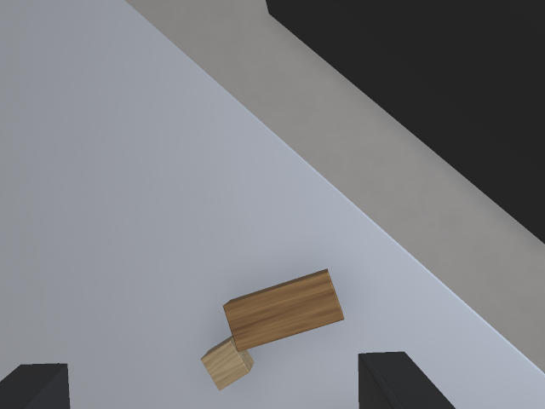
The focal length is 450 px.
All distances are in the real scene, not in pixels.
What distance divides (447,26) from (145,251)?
58.3 centimetres

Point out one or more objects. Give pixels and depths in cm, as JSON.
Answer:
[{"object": "block", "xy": [226, 363], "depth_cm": 38.8}]

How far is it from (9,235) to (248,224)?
0.25 m

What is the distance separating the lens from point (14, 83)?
0.46 m

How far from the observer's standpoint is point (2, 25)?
0.47 metres

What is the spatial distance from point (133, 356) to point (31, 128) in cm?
25.6

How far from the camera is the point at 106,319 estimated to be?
43.4 centimetres

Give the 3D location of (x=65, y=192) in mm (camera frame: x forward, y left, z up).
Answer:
(446, 210, 12)

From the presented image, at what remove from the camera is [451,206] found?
1234 mm

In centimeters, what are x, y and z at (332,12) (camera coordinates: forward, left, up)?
(98.3, -13.0, 41.8)

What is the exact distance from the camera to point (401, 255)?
408mm

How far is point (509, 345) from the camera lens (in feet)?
1.29

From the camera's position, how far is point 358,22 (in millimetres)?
930

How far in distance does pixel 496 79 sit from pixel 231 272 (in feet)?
1.87

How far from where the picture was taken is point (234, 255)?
424 mm
